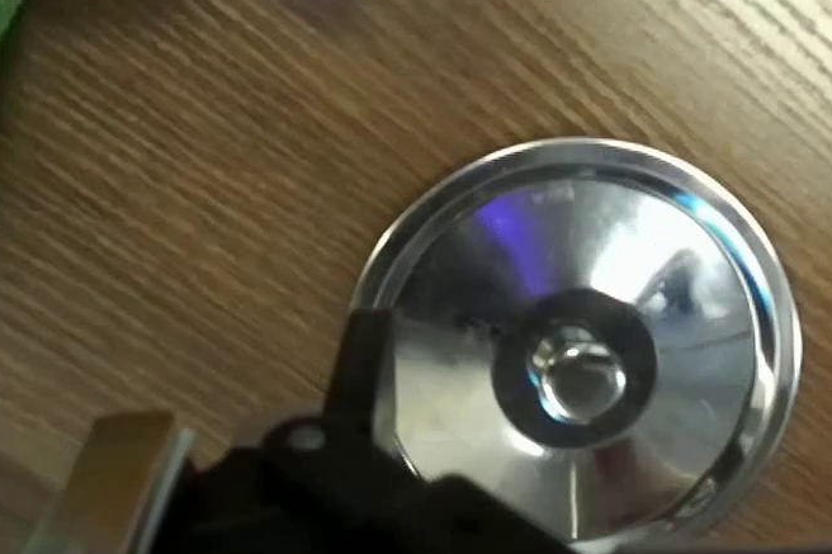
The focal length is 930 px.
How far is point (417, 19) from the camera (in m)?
0.187
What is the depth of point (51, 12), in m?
0.181
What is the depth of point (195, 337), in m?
0.195
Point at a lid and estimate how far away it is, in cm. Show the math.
Pixel: (575, 275)
Edges: (381, 239), (784, 428)
Size in pixels = √((784 − 381)² + (428 − 239)²) = 445 px
True size ≈ 9.9 cm
Depth = focal length × true size ÷ size in pixels = 930 × 9.9 ÷ 445 = 20.7 cm
